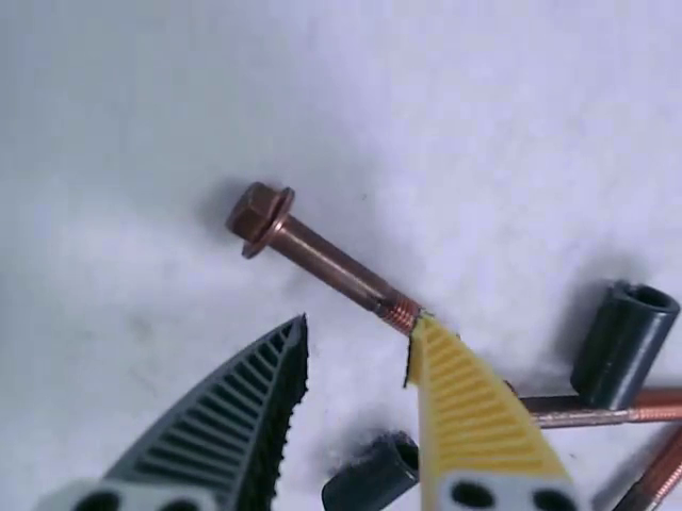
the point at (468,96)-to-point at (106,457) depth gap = 48 mm
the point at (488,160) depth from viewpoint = 125 mm
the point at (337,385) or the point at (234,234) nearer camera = the point at (234,234)
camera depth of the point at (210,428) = 89 mm
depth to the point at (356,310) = 144 mm
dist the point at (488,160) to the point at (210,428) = 92 mm
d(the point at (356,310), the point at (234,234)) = 42 mm
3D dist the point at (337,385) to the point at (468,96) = 95 mm
